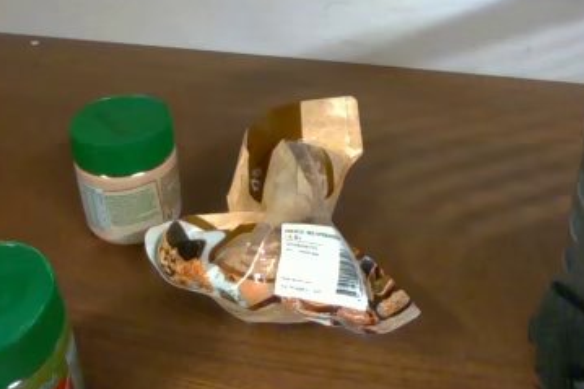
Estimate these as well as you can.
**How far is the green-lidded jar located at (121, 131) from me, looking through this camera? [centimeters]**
33.4

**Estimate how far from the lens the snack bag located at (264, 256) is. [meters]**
0.277

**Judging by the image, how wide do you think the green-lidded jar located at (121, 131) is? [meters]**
0.062

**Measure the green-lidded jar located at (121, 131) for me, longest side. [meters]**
0.100

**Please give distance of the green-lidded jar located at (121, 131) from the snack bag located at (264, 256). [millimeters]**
125

